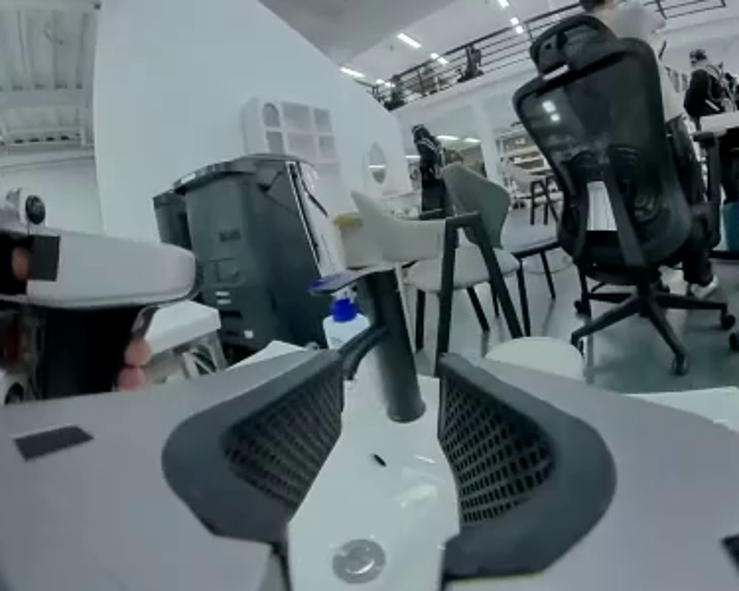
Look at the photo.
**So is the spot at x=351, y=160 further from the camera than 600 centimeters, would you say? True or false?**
false

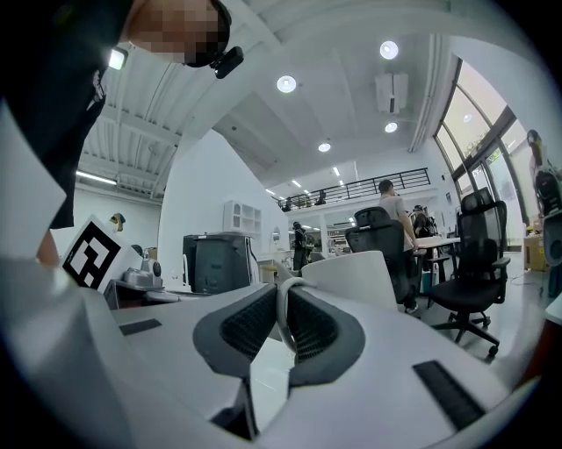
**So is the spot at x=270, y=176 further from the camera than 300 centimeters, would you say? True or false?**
true

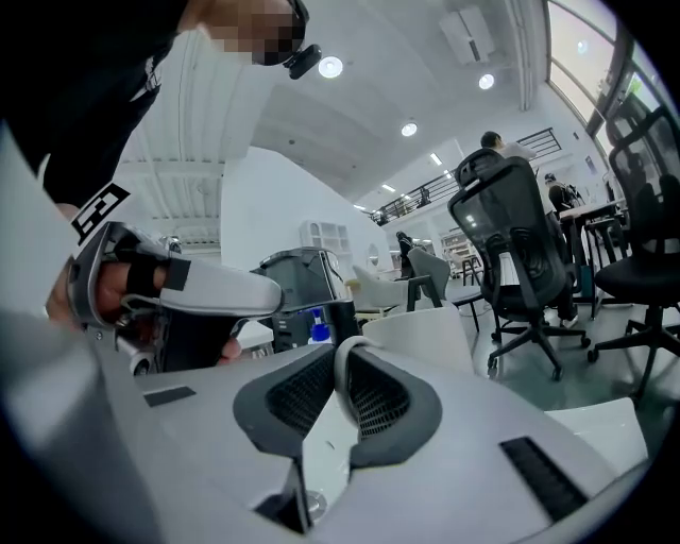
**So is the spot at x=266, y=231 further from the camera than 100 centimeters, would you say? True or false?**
true

